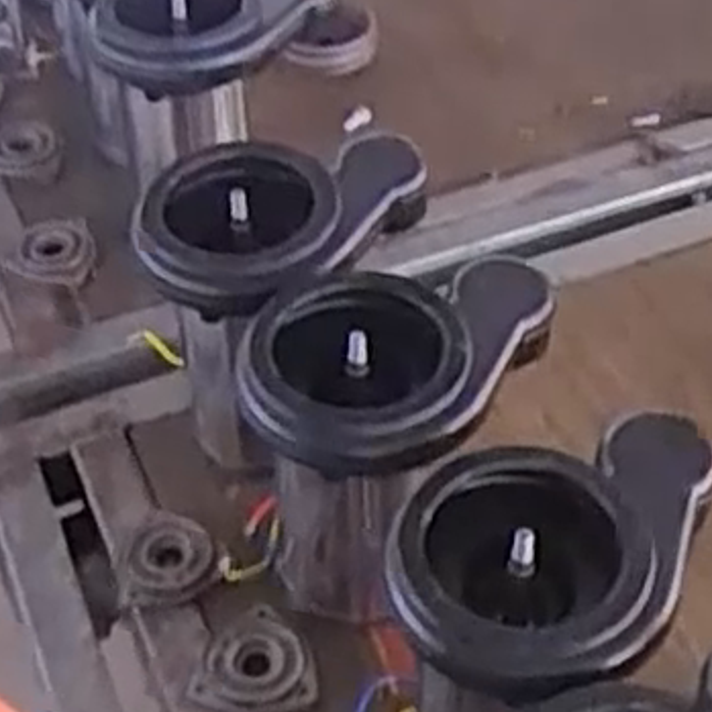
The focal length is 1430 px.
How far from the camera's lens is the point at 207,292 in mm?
778

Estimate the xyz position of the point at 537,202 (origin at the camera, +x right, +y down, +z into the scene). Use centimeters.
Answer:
(13.9, -11.8, 110.3)

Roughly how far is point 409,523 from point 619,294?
0.427m

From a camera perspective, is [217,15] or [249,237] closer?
[249,237]

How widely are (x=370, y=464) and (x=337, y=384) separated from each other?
0.063 m

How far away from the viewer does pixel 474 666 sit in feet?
1.954

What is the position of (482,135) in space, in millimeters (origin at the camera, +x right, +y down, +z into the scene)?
(106, -185, 1205)

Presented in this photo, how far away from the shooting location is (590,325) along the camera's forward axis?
98.5cm

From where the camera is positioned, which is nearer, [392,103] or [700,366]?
[700,366]

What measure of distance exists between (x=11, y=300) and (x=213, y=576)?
30.1 centimetres

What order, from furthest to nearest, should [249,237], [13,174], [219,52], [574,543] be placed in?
[13,174] → [219,52] → [249,237] → [574,543]

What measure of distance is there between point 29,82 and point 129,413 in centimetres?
42.4

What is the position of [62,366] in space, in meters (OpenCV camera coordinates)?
(-0.204, 0.007, 0.993)

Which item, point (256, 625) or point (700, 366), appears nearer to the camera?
point (256, 625)

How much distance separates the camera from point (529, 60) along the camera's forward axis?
1239mm

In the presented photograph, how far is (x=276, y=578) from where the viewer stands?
0.828 m

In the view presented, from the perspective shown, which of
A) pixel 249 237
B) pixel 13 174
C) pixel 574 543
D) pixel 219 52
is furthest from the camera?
pixel 13 174

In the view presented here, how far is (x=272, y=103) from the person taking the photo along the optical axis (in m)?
1.240

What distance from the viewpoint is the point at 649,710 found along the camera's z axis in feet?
1.858

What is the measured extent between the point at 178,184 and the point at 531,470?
0.291 m

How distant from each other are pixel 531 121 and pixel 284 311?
0.530m

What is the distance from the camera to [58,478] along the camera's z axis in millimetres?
961

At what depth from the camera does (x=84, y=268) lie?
1052 millimetres
